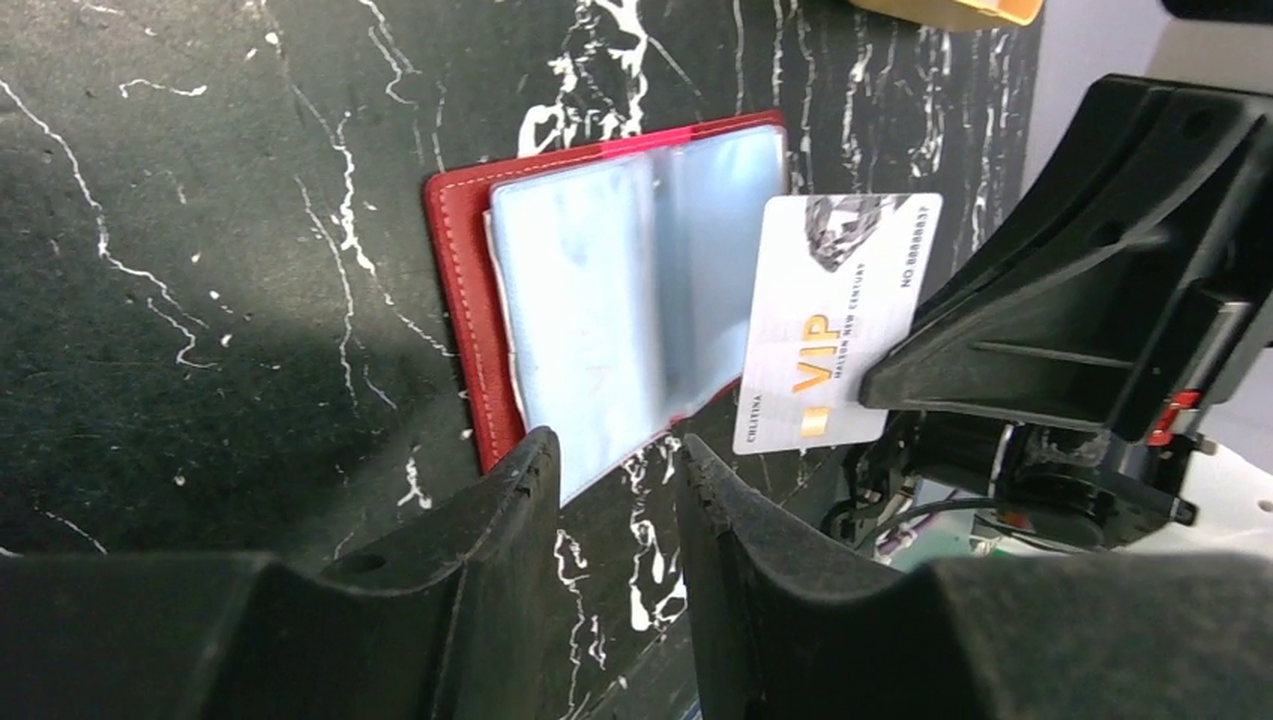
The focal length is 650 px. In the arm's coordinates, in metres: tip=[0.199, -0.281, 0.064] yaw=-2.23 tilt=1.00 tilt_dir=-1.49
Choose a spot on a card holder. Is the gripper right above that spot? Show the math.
Card holder: at (625, 233)
Going straight down, the gripper lands at: (495, 402)
Error right in the image ≈ 0.046 m
Error up in the image ≈ 0.043 m
Image right, in the arm's axes = (cos(yaw), sin(yaw)) = (cos(-2.23), sin(-2.23)) = (-0.612, -0.790)
Image up, in the arm's axes = (-sin(yaw), cos(yaw)) = (0.790, -0.612)
Move = error right * image right + error up * image up = 0.046 * (-0.612, -0.790) + 0.043 * (0.790, -0.612) = (0.006, -0.063) m
New position = tip + move = (0.199, -0.281) + (0.006, -0.063) = (0.205, -0.344) m
Length of the move = sqrt(0.006^2 + (-0.063)^2) = 0.063 m
Lined up (within 0.02 m)? 0.063 >= 0.02, so no
